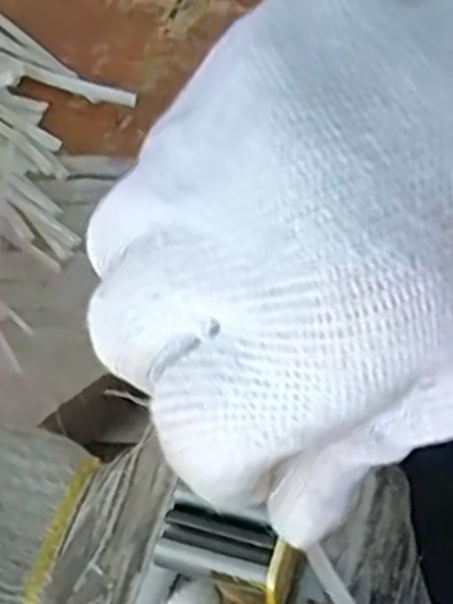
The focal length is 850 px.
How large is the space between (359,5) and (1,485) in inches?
8.31

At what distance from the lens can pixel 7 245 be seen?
0.52m

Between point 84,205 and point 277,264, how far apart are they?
15.58 inches

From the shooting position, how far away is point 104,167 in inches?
21.95

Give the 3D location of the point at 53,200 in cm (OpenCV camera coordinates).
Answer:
(-10.6, -6.1, 53.1)

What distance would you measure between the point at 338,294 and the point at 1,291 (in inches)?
14.68

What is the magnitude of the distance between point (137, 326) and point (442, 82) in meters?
0.07

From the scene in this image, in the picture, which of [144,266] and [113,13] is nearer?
[144,266]

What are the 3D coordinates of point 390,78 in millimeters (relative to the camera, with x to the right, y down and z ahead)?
(27, -37, 147)

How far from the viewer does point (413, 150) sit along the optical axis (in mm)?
140

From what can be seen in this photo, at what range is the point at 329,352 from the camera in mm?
148

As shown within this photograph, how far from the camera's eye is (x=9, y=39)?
0.63m

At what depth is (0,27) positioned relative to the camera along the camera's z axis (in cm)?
64.2

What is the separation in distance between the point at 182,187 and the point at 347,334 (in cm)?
4.1

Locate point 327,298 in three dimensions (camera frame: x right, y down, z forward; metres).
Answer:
(0.017, 0.000, 0.147)

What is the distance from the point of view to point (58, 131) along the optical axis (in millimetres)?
570

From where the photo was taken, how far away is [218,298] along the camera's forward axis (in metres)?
0.15

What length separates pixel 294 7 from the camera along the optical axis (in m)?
0.17
